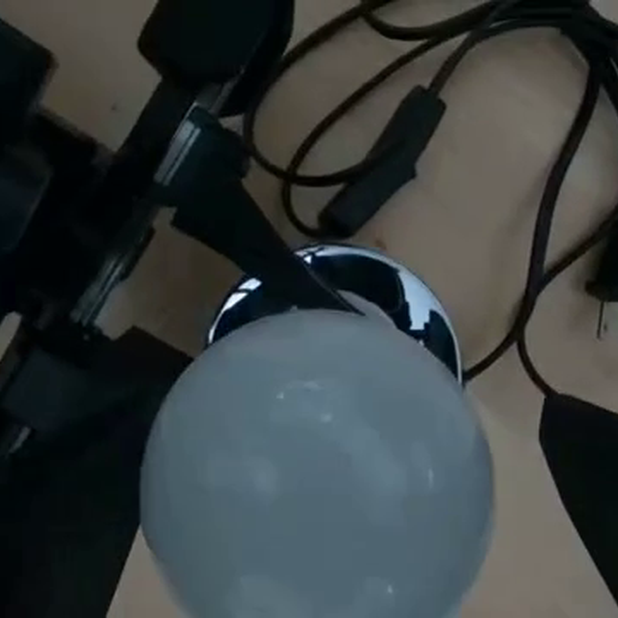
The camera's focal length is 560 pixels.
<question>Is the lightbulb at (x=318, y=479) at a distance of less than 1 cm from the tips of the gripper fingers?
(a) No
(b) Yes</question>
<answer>(a) No</answer>
